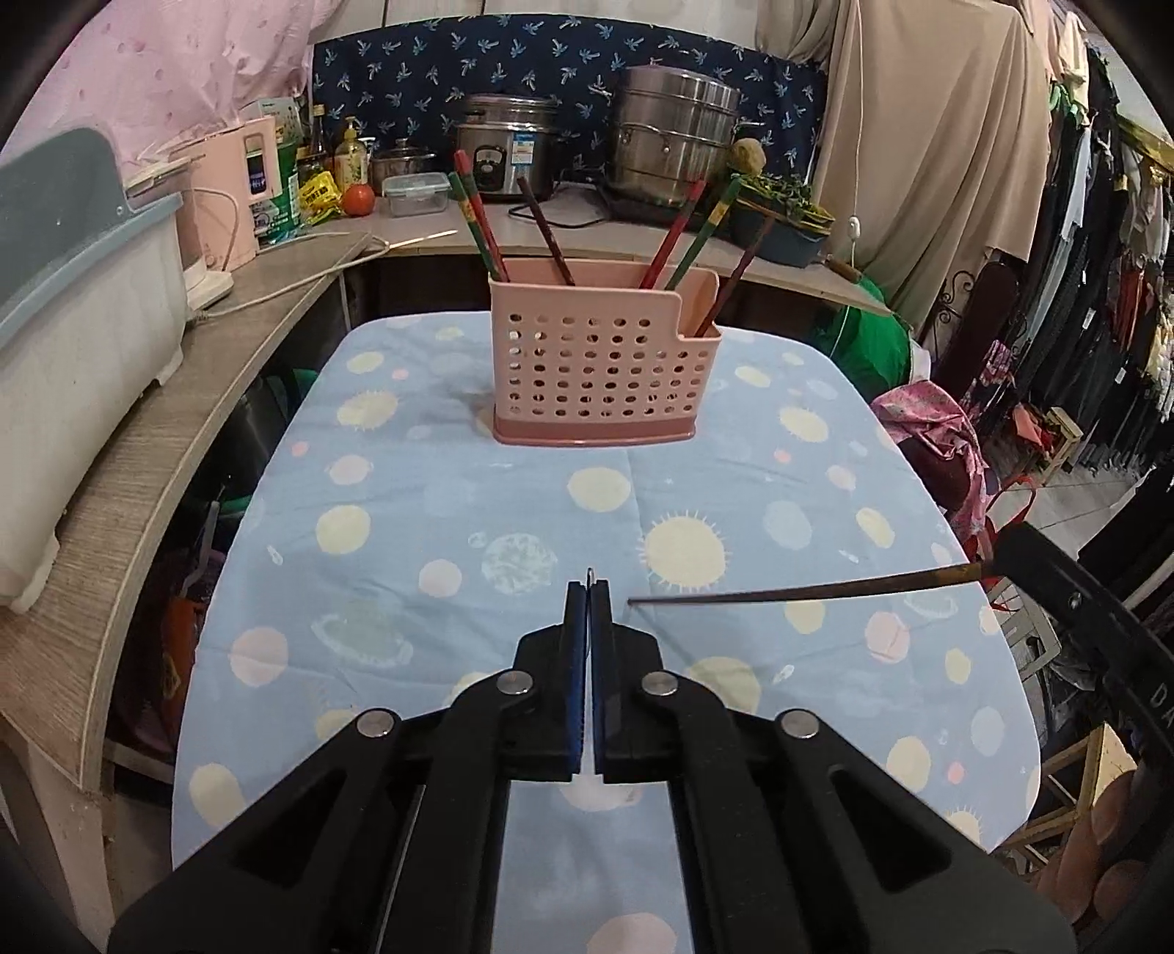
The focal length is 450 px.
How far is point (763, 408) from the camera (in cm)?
46.4
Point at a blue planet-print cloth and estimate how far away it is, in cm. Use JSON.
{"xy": [401, 544], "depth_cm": 30.0}
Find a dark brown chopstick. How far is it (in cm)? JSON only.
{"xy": [527, 194], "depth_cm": 28.7}
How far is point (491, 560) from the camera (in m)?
0.303
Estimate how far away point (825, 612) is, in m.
0.294
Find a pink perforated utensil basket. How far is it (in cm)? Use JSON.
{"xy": [593, 362], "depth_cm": 33.6}
